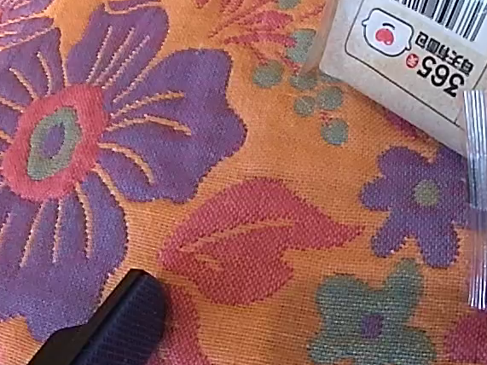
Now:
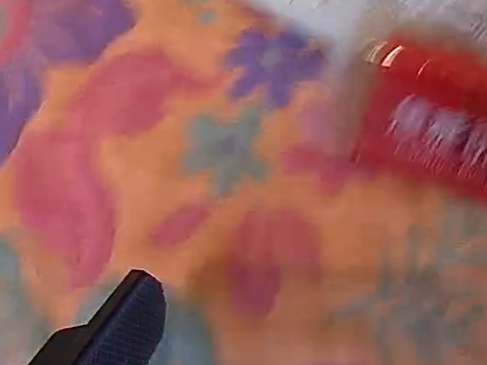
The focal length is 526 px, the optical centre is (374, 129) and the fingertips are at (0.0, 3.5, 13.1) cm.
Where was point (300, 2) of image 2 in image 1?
[466, 125]
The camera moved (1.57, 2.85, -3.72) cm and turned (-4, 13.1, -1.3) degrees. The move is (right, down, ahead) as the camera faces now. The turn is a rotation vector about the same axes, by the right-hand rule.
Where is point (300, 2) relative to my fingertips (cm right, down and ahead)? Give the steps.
Match in image 1: (466, 125)
Lens distortion: small
Corrected for the turn = (466, 125) rotated by (4, -13.1, 1.3) degrees = (345, 89)
Shift in y = 89 − 2 = 87 px
Pixels from centre = 89 − 129 = -40 px
Depth = (focal length × move down − pixels from centre × move ahead) / shift = (526 × 2.85 − (-40) × (-3.72)) / 87 = (1499.1 − 148.8) / 87 = 1350.3 / 87 = 15.5 cm
Right of the camera = (x − centre x) × depth / focal length = (300 − 374) × 15.5 / 526 = -2.2 cm
Down from the camera = (y − centre y) × depth / focal length = (2 − 129) × 15.5 / 526 = -3.7 cm
Offset = (right, down, depth) − fingertips = (-2.2, -3.7, 15.5) − (0.0, 3.5, 13.1) = (-2.2, -7.2, 2.4) cm
Would closing now pinch that exact spot? no
